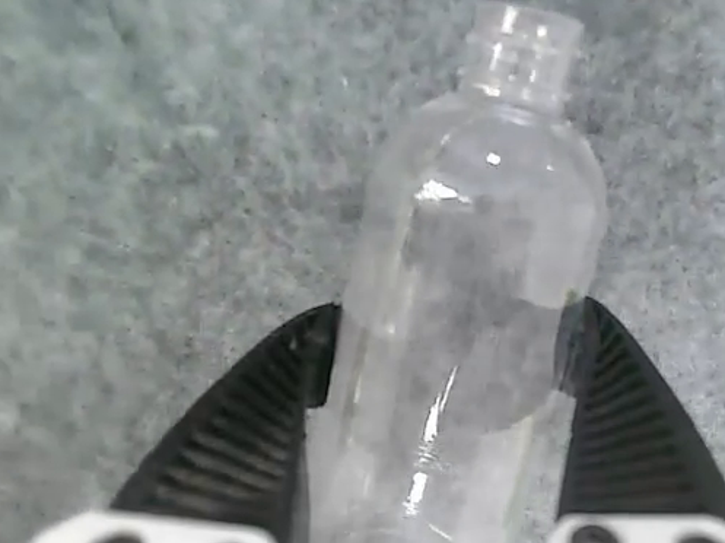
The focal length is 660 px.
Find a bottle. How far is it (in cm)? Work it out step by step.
Pixel: (486, 219)
Opposite edges: (352, 270), (558, 319)
Span in pixels = √((558 − 352)² + (319 − 270)²) = 212 px
Physical span ≈ 4.3 cm
Depth = focal length × physical span ÷ span in pixels = 660 × 4.3 ÷ 212 = 13.4 cm
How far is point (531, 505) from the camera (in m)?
0.148
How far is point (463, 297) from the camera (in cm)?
13.0
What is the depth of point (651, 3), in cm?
14.1
